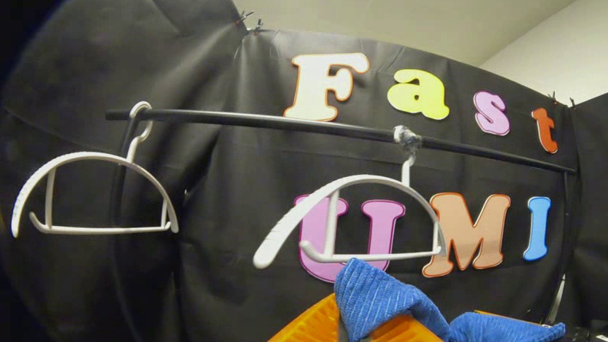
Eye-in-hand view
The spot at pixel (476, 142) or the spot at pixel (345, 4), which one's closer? the spot at pixel (476, 142)
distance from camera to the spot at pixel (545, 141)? ~66.6 cm
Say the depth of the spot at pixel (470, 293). ~55.1 cm
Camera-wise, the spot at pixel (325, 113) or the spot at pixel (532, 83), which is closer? the spot at pixel (325, 113)
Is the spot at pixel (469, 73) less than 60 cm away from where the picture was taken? no
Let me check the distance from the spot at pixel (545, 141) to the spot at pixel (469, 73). ~49.5 cm
